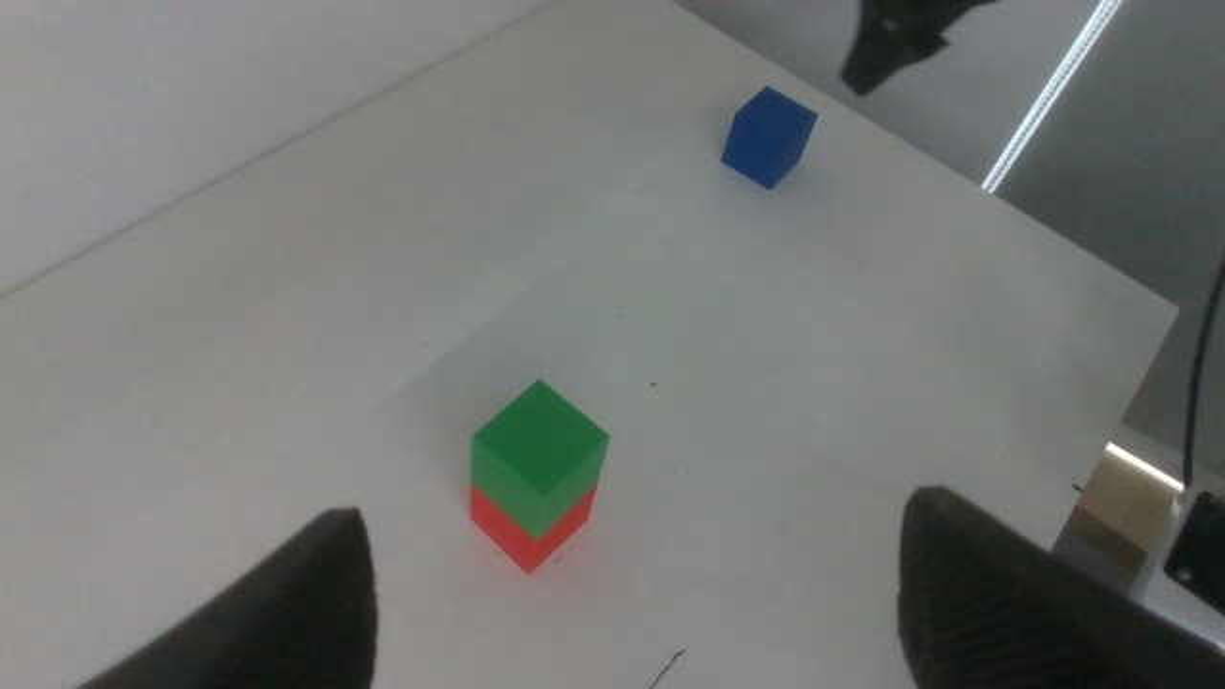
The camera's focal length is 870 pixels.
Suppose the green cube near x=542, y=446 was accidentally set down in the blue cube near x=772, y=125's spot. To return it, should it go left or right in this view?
left
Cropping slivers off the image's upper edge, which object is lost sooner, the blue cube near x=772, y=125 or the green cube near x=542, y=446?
the blue cube
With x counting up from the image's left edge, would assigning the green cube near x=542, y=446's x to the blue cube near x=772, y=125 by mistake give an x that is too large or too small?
too small
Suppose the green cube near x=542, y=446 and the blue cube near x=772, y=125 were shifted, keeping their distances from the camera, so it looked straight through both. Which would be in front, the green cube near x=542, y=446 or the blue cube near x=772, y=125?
the green cube
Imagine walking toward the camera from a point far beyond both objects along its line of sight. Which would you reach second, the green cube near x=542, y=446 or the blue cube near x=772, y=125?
the green cube
